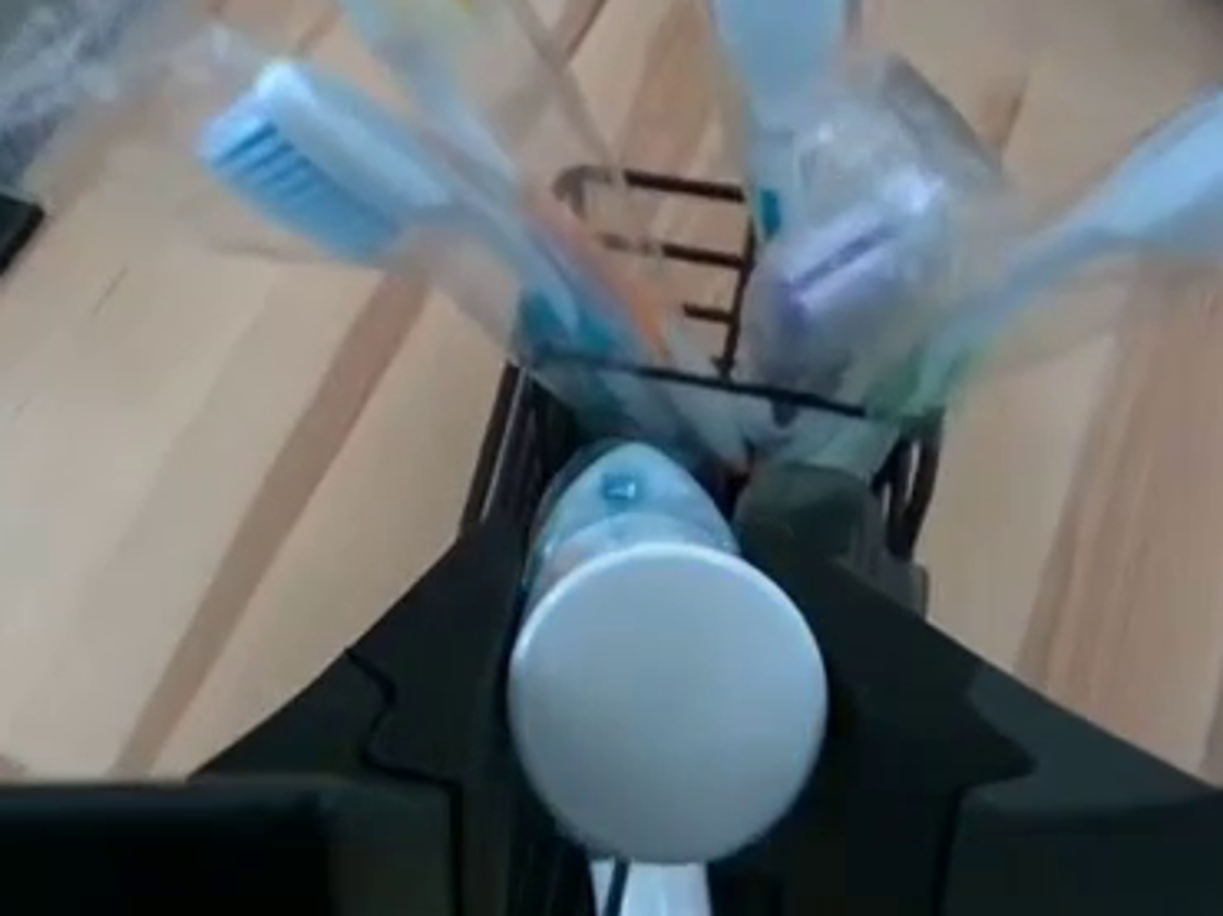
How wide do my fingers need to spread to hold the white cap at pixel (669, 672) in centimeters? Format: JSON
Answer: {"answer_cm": 2.2}
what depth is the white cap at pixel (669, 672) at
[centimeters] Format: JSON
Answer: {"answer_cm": 7.4}
